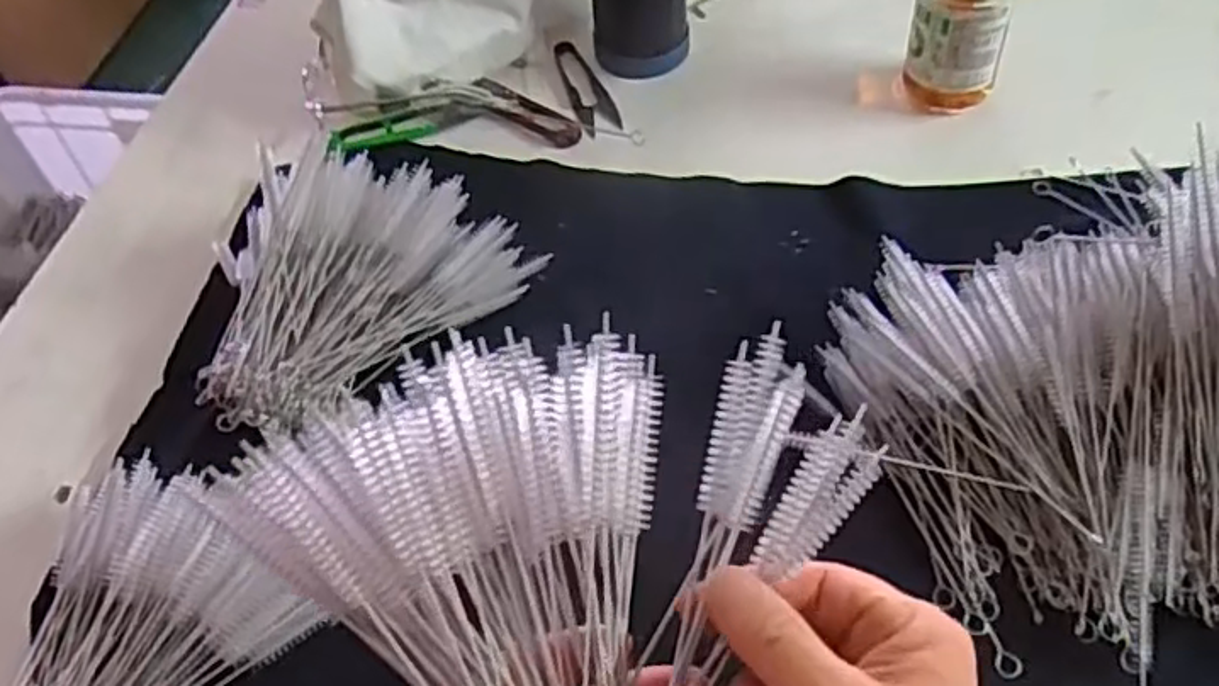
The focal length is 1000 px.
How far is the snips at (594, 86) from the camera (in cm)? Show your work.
Edges: (571, 42), (614, 128)
Physical size ≈ 6.8 cm
Size in the image = √((614 - 571)² + (128 - 42)²) = 96 px
Distance = focal length · physical size / size in the image = 1000 · 6.8 / 96 = 70.8 cm
